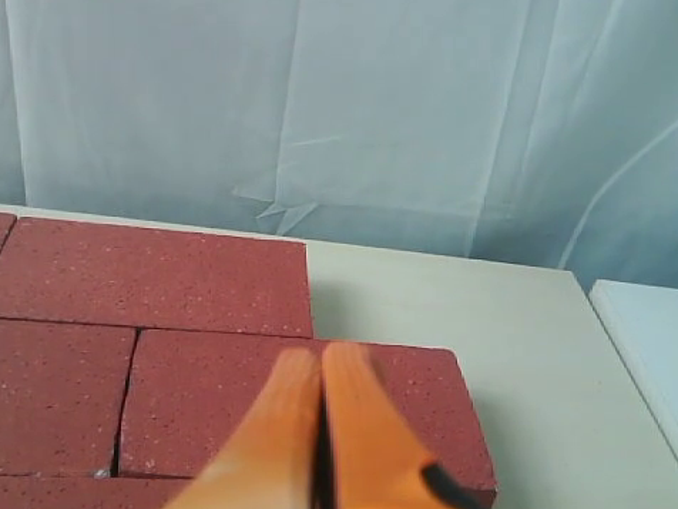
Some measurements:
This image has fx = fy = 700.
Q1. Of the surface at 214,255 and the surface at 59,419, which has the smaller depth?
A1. The surface at 59,419

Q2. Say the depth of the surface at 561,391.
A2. 23.7 inches

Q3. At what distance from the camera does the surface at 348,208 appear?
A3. 28.8 inches

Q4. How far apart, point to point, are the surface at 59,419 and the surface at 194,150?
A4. 12.8 inches

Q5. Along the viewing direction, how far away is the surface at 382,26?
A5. 24.1 inches

